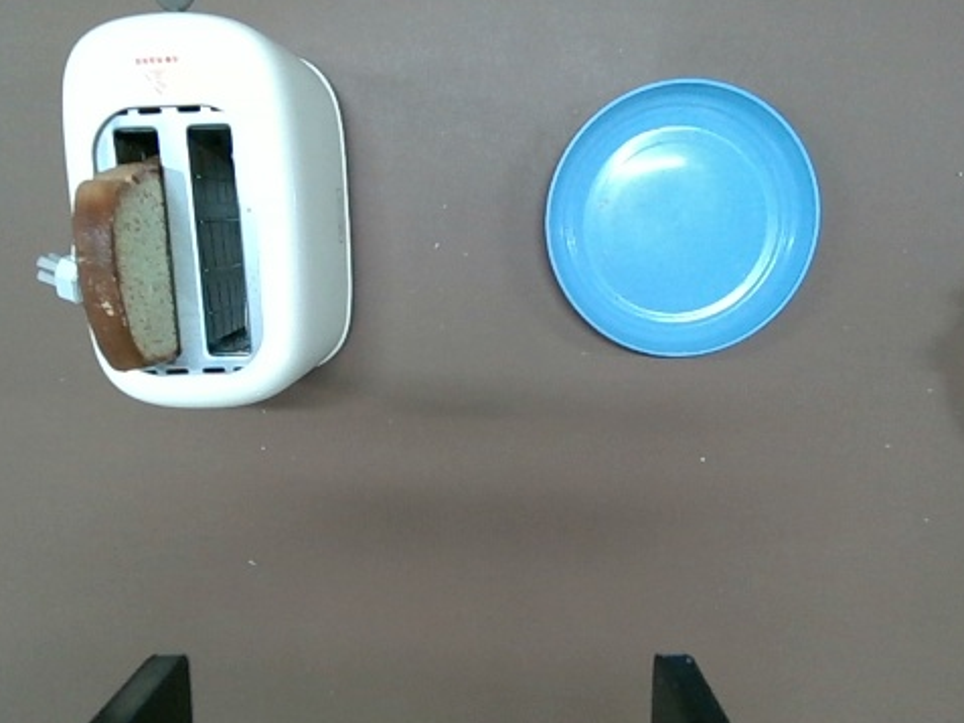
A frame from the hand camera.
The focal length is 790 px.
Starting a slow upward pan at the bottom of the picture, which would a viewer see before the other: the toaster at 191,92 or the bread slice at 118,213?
the bread slice
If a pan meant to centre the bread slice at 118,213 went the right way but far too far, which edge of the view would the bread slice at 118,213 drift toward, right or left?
right
